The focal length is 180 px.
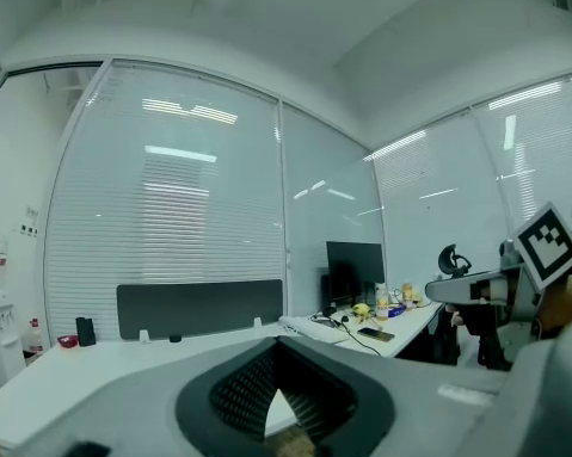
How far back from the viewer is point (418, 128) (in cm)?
153.4

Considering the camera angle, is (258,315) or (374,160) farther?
(374,160)

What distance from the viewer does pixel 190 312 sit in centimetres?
67.3

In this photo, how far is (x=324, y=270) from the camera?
4.012 ft

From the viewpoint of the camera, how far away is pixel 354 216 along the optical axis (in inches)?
60.71

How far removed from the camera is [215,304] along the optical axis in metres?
0.74

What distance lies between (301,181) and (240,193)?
474mm

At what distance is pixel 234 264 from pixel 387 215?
1655 mm

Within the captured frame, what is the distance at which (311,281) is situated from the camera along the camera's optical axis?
3.727 ft

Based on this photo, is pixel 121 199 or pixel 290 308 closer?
pixel 121 199

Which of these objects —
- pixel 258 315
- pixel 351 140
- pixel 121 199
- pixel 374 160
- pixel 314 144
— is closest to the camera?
pixel 121 199

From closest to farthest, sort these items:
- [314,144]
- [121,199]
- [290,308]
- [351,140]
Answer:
[121,199], [290,308], [314,144], [351,140]

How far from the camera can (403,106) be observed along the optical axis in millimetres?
1660

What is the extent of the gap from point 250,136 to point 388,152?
5.138 feet

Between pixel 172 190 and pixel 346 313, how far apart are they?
1.21 metres

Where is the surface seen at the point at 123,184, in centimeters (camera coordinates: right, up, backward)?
(-73.0, 22.4, -63.7)

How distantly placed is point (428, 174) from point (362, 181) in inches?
25.44

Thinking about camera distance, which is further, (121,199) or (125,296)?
(121,199)

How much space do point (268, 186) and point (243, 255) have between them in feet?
1.48

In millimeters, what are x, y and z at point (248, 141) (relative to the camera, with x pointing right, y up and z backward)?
(-223, 551, -1074)

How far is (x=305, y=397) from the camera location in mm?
70

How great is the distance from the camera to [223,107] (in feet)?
3.35

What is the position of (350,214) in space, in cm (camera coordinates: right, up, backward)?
(54.9, 12.7, -151.4)
